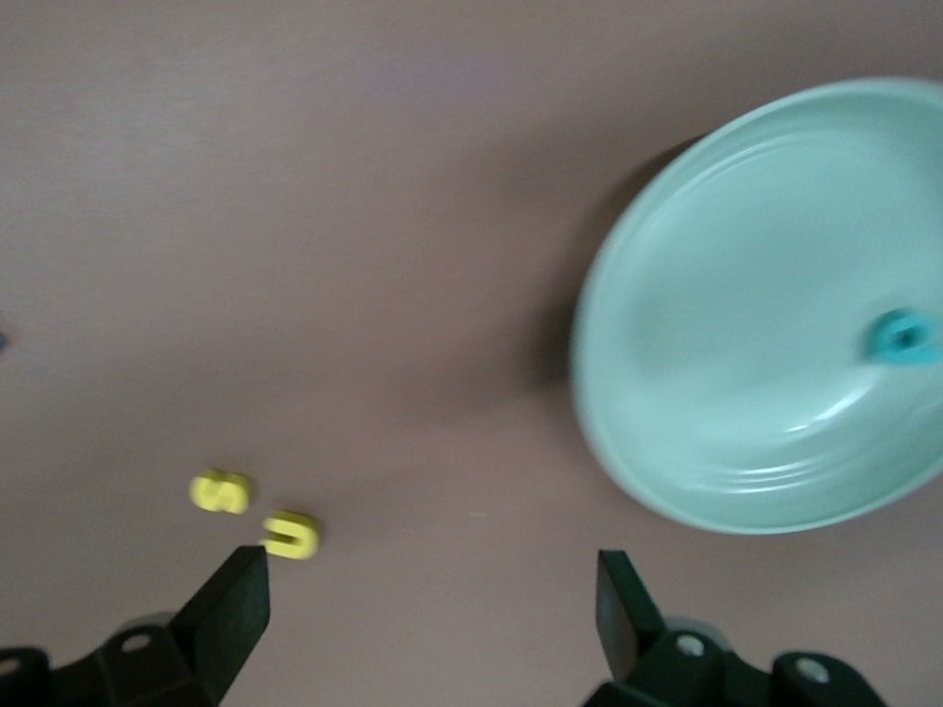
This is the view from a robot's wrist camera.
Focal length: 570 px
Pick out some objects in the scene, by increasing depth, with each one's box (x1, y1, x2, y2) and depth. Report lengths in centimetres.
- light green bowl: [573, 80, 943, 533]; 26.6 cm
- yellow plastic number: [190, 470, 252, 514]; 28.2 cm
- yellow plastic number: [262, 511, 320, 560]; 29.7 cm

